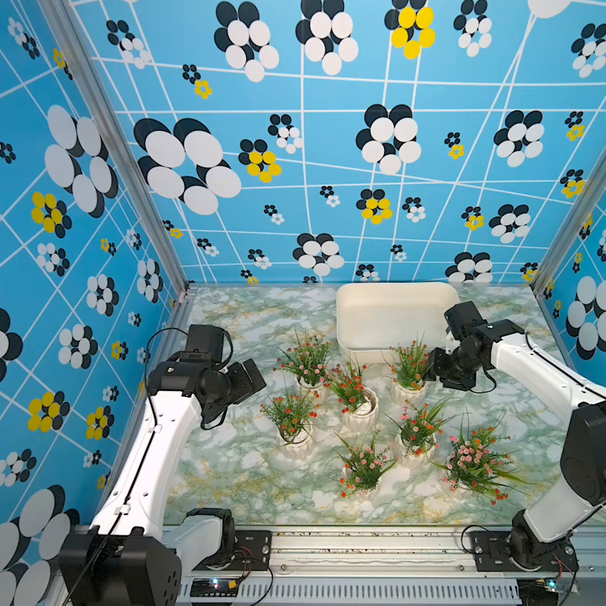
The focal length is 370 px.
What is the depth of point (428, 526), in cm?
79.8
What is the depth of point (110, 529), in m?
0.39
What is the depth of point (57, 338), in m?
0.73
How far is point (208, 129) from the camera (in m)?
0.89
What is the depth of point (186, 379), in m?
0.53
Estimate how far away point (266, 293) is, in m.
1.21
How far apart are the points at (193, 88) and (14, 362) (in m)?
0.66
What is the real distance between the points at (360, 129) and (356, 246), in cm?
35.5
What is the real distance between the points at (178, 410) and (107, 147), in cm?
72.7
